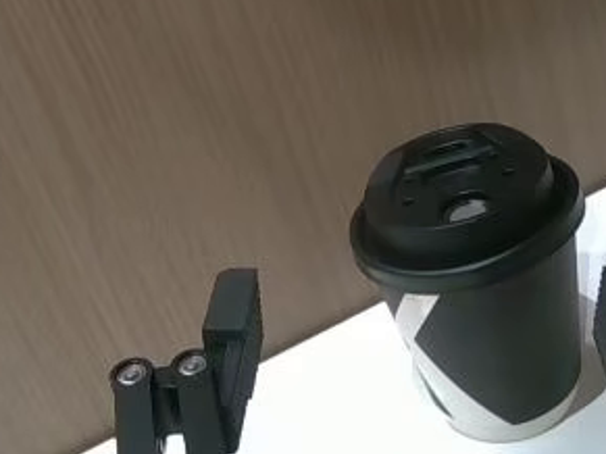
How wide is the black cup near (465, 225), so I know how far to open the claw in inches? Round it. 3
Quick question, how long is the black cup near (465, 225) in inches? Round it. 5
